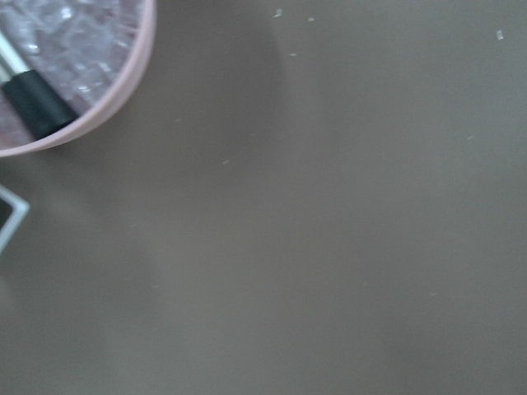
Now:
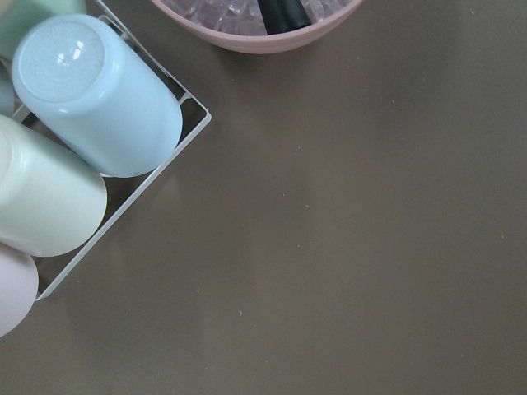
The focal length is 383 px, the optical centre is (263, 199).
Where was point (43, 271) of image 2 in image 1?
out of view
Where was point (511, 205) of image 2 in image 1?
[442, 207]
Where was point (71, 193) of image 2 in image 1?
out of view
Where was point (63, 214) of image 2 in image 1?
out of view
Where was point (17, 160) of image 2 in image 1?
out of view
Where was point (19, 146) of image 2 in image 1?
out of view
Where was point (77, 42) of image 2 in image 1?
out of view
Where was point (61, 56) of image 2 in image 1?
out of view
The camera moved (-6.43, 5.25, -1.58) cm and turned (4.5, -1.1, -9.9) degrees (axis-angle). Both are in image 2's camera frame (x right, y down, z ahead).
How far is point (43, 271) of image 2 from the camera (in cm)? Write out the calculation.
In image 1: out of view, so can't triangulate
Estimated depth ≈ 34.7 cm
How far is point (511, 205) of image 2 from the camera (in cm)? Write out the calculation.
In image 1: (442, 207)
Lens distortion: small
With the camera's turn undone = (442, 207) rotated by (-4.5, 1.1, 9.9) degrees = (446, 269)
Parallax in x = 446 − 511 = -65 px
Pixels from centre = 446 − 263 = 183 px
Depth = (focal length × move right − pixels from centre × move ahead) ÷ parallax = (383 × (-6.43) − 183 × (-1.58)) ÷ (-65) = (-2462.69 − (-289.14)) ÷ (-65) = -2173.55 ÷ (-65) = 33.4 cm
